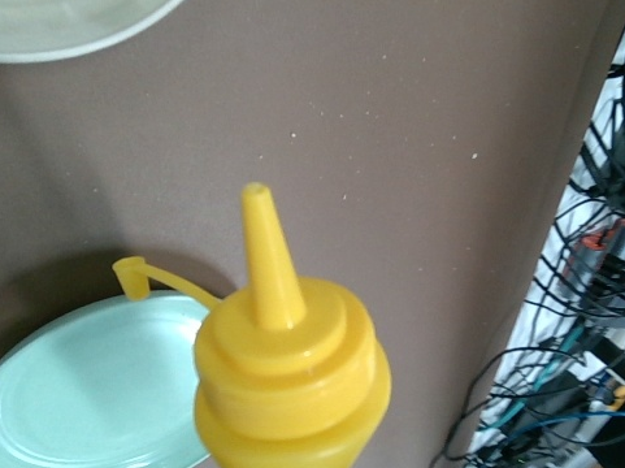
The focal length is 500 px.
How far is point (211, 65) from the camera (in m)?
0.256
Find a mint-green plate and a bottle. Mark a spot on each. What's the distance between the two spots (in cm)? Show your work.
Mint-green plate: pixel (85, 410), depth ≈ 34.1 cm
Bottle: pixel (287, 372), depth ≈ 8.9 cm
Offset across the image ≈ 18.3 cm
Depth offset = 34.1 - 8.9 = 25.2 cm
Total distance = sqrt(offset across the image^2 + depth offset^2) = sqrt(18.3^2 + 25.2^2) = 31.1 cm
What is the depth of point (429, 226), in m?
0.440
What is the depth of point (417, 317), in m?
0.525
